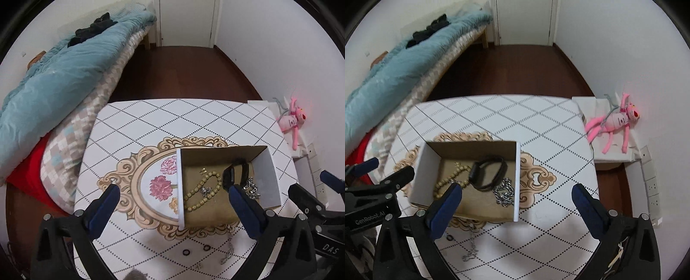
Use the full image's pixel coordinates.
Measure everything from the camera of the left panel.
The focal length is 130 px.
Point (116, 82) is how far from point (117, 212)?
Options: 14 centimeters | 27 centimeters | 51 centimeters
51 centimeters
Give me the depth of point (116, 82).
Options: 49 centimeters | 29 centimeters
49 centimeters
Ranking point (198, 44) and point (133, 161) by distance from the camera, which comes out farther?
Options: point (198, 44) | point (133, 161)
point (198, 44)
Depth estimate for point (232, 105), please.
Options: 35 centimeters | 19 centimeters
35 centimeters
